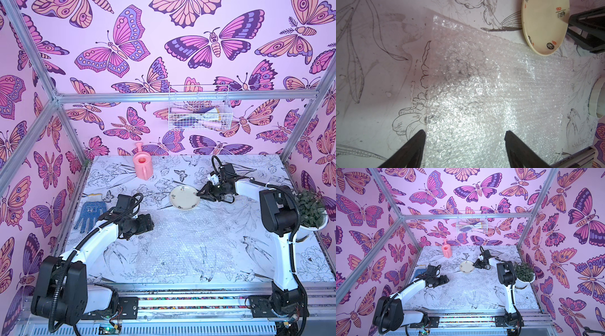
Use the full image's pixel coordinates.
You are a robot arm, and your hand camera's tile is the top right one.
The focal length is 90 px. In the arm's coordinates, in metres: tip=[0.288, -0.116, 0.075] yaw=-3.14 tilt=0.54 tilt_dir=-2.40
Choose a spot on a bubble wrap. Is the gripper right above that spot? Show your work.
Bubble wrap: pixel (481, 94)
Where the gripper would land: (451, 110)
Gap right in the picture ≈ 0.057 m
Gap up in the picture ≈ 0.020 m
Picture right, in the arm's axes = (cos(yaw), sin(yaw)) = (cos(-3.14), sin(-3.14)) = (-1.000, -0.002)
Picture up, in the arm's axes = (-sin(yaw), cos(yaw)) = (0.002, -1.000)
Move = gap right · picture right + gap up · picture up = 0.057 · (-1.000, -0.002) + 0.020 · (0.002, -1.000) = (-0.057, -0.020) m
Goal = tip + move = (0.288, -0.116) + (-0.057, -0.020) = (0.231, -0.136) m
Distance to move = √((-0.057)² + (-0.020)²) = 0.060 m
Lined up (within 0.02 m)? 0.060 ≥ 0.02, so no
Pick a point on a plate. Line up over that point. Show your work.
Plate: pixel (545, 26)
Where the gripper would land: (451, 110)
Gap right in the picture ≈ 0.224 m
Gap up in the picture ≈ 0.157 m
Picture right, in the arm's axes = (cos(yaw), sin(yaw)) = (cos(-3.14), sin(-3.14)) = (-1.000, -0.002)
Picture up, in the arm's axes = (-sin(yaw), cos(yaw)) = (0.002, -1.000)
Move = gap right · picture right + gap up · picture up = 0.224 · (-1.000, -0.002) + 0.157 · (0.002, -1.000) = (-0.224, -0.157) m
Goal = tip + move = (0.288, -0.116) + (-0.224, -0.157) = (0.064, -0.273) m
Distance to move = √((-0.224)² + (-0.157)²) = 0.274 m
Already lined up (within 0.02 m)? 0.274 ≥ 0.02, so no
